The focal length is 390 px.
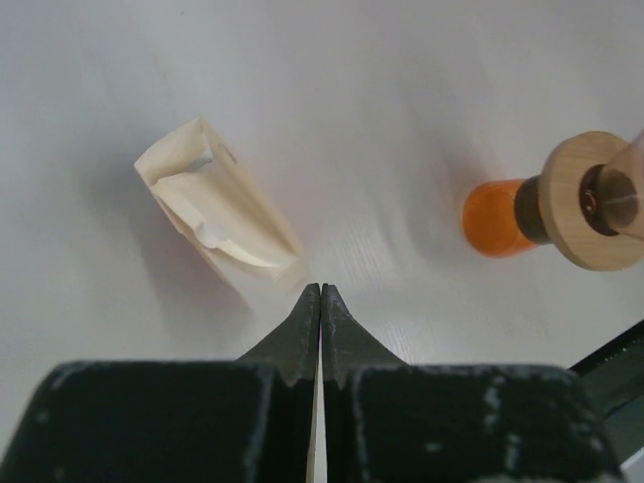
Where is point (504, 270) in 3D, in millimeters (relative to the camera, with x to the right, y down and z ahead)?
(212, 30, 463)

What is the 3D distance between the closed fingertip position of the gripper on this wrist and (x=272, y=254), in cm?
19.4

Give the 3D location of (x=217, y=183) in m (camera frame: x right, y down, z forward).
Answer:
(-0.085, -0.048, 0.311)

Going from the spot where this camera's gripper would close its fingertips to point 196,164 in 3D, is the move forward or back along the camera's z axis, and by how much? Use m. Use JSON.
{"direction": "forward", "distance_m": 0.136}

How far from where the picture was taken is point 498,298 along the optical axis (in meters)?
0.46

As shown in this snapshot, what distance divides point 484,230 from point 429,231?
0.06 m

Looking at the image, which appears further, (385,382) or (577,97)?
(577,97)

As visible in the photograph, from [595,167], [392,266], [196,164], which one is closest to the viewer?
[196,164]

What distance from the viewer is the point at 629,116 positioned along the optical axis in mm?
539

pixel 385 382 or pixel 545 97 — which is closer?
pixel 385 382

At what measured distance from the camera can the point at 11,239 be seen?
33.0cm

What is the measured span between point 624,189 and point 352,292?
25.8 cm

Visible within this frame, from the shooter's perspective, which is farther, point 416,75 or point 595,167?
point 416,75

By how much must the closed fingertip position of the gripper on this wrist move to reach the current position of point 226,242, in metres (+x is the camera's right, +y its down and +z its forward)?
(-0.070, -0.020, 0.137)

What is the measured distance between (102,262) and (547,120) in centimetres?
53.6

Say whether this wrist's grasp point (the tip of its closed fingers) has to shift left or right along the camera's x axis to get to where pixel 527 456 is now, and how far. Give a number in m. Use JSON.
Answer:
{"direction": "right", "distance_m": 0.017}

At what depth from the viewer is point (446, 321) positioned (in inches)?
17.20

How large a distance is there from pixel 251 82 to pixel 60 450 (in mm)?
415

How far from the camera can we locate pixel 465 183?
1.502 ft

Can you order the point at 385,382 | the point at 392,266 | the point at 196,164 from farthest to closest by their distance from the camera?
the point at 392,266 → the point at 196,164 → the point at 385,382

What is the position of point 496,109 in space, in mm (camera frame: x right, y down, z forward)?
(209, -166, 478)

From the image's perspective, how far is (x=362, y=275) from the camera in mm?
414

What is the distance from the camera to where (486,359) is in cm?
44.7

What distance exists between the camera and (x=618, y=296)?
0.51 metres

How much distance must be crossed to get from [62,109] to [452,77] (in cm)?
41.0

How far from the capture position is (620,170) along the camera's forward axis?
33.2cm

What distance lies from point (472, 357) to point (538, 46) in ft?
1.33
